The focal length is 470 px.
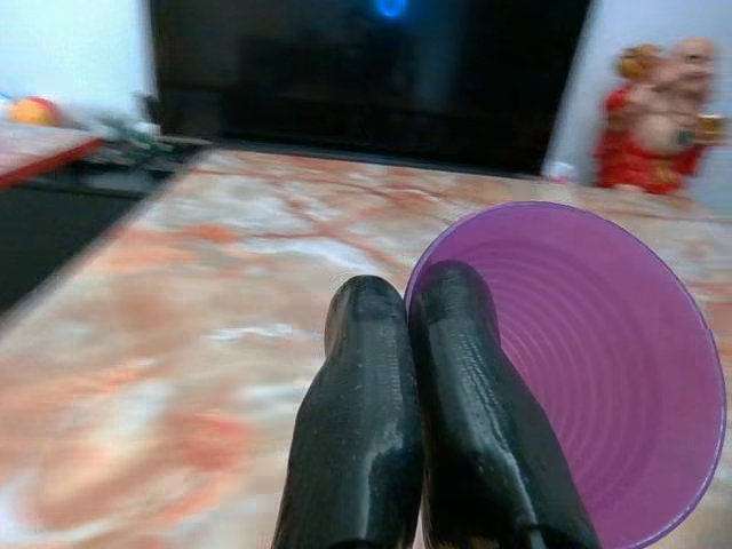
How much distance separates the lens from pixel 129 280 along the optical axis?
1.281 ft

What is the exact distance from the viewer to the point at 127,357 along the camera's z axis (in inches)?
11.94

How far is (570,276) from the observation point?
0.421ft

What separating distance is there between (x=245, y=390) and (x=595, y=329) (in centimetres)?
21.8

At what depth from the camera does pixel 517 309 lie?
0.138m

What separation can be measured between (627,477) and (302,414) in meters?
0.087

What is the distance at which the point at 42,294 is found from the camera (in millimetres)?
361

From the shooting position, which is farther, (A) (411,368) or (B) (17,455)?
(B) (17,455)

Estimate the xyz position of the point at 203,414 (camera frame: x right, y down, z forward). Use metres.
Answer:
(-0.094, 0.085, 0.266)

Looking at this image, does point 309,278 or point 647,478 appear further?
point 309,278

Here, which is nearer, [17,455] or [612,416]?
[612,416]

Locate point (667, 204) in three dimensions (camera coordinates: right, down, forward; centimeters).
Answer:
(56.0, -11.8, 84.7)

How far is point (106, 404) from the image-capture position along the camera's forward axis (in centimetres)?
26.6

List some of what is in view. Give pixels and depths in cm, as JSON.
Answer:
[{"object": "purple plastic cup", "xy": [595, 366], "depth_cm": 12.8}]

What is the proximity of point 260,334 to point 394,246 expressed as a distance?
208 millimetres

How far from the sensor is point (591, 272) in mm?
125

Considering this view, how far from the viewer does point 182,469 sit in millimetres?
232

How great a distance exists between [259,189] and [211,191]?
63mm
